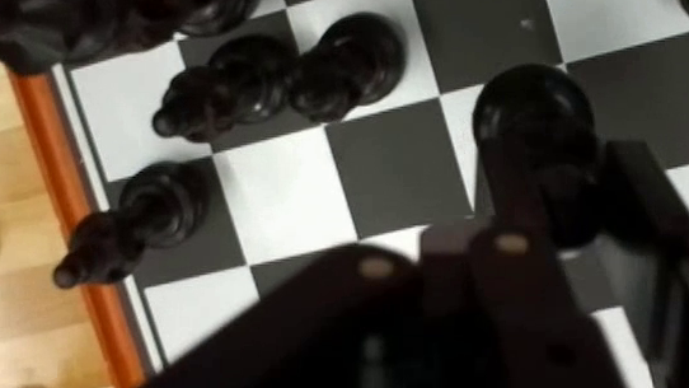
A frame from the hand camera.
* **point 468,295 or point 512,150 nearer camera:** point 468,295
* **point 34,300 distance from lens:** 14.5 inches
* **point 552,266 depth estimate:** 4.8 inches
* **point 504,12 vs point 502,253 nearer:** point 502,253
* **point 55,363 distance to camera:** 14.7 inches
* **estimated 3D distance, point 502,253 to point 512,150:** 1.5 inches
